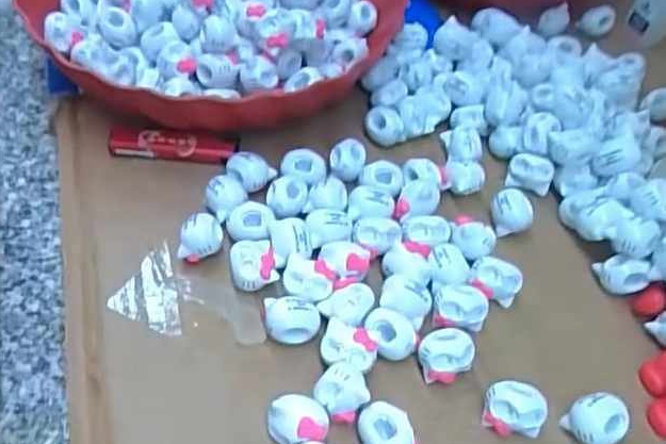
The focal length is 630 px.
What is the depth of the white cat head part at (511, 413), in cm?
28.3
